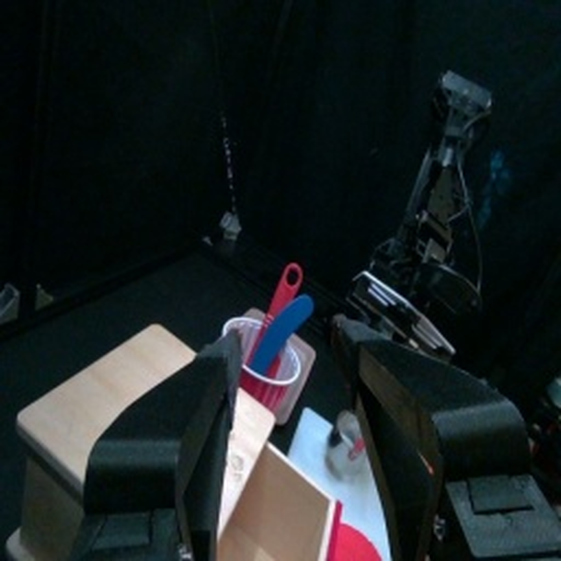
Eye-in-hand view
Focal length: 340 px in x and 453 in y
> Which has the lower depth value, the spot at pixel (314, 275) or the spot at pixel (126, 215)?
the spot at pixel (126, 215)
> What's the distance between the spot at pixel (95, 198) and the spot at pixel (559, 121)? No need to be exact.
0.92 meters
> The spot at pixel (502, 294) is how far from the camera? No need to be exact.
0.82 meters
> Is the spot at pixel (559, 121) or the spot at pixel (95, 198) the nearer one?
the spot at pixel (95, 198)
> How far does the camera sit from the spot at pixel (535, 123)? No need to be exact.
0.74 meters
